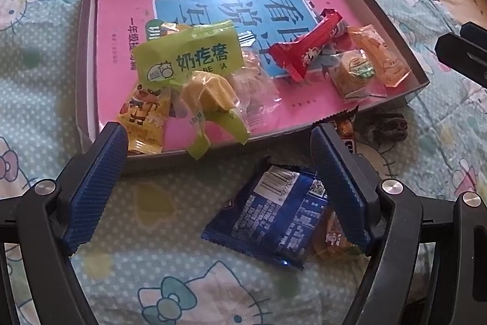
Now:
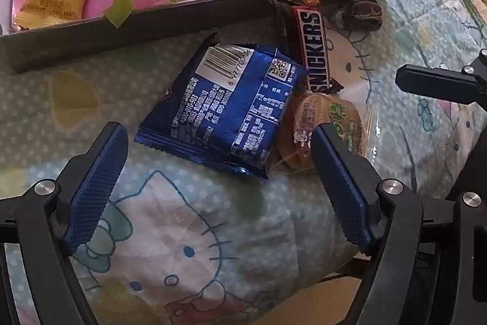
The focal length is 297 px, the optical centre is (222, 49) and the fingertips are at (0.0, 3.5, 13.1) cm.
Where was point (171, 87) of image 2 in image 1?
[233, 200]
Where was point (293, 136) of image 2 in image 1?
[325, 237]
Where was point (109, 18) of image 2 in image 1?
[190, 153]
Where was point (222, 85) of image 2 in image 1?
[273, 200]
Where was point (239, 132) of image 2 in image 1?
[284, 236]
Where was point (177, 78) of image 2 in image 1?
[239, 193]
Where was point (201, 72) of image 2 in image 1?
[258, 191]
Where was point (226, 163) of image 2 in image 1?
[273, 257]
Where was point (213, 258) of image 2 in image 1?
[255, 324]
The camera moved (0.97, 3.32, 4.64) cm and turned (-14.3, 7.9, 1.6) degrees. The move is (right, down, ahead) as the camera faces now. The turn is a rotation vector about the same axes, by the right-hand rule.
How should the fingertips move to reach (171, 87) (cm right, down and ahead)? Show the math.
In image 1: (233, 200)
Lens distortion: too large to triangulate
Depth ≈ 15.3 cm
Right of the camera = (x − centre x) × depth ÷ focal length = (171 − 222) × 15.3 ÷ 297 = -2.6 cm
Down from the camera = (y − centre y) × depth ÷ focal length = (87 − 49) × 15.3 ÷ 297 = 2.0 cm
Offset = (right, down, depth) − fingertips = (-2.6, 2.0, 15.3) − (0.0, 3.5, 13.1) = (-2.6, -1.5, 2.2) cm
Between the fingers? no
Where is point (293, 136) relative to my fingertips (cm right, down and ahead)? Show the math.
In image 1: (325, 237)
Lens distortion: too large to triangulate
Depth ≈ 14.6 cm
Right of the camera ≈ 3.7 cm
Down from the camera ≈ 4.5 cm
Offset = (right, down, depth) − fingertips = (3.7, 4.5, 14.6) − (0.0, 3.5, 13.1) = (3.7, 1.0, 1.5) cm
Between the fingers? maybe
